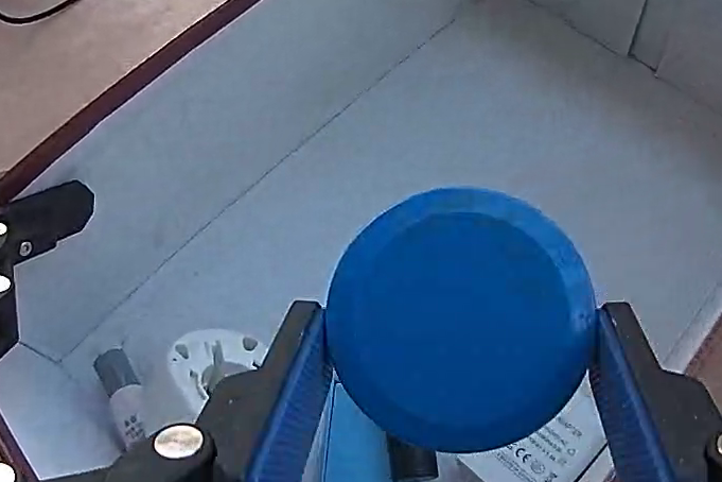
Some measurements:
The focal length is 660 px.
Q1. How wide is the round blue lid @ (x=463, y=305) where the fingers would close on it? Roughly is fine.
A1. 5 cm.

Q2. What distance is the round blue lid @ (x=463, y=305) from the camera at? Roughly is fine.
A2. 11 cm.

